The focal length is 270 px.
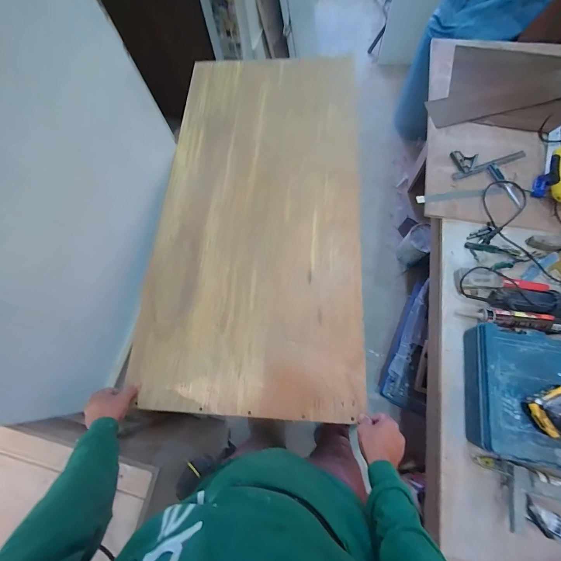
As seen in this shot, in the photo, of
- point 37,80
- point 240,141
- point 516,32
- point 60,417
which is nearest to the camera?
point 37,80

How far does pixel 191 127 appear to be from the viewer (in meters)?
0.960

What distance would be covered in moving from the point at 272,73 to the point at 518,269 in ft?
3.642

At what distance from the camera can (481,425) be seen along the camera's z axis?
71.0 centimetres

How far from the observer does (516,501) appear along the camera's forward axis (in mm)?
681

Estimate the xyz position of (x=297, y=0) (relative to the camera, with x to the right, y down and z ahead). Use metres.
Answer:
(0.086, -1.432, 1.399)

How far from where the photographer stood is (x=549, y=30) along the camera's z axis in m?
1.254

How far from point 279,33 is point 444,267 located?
1.445 m

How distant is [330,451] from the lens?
73.8 cm

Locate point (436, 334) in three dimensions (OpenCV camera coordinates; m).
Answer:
(0.516, 0.179, 0.904)

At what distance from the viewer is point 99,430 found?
50.1 cm

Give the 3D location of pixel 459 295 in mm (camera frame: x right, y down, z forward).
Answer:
(591, 49, 905)

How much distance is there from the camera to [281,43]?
1458 mm

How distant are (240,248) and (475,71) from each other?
1333mm

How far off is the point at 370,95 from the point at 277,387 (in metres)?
2.279

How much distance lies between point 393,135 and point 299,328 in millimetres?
1726

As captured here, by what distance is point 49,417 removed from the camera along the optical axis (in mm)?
674

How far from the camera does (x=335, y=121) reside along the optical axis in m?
0.916

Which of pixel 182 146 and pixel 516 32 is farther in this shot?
pixel 516 32

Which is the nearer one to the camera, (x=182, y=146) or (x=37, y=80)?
(x=37, y=80)

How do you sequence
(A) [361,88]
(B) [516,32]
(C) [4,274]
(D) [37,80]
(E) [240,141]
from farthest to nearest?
1. (A) [361,88]
2. (B) [516,32]
3. (E) [240,141]
4. (C) [4,274]
5. (D) [37,80]

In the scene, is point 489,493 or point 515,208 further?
point 515,208

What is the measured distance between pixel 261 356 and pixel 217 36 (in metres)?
1.549
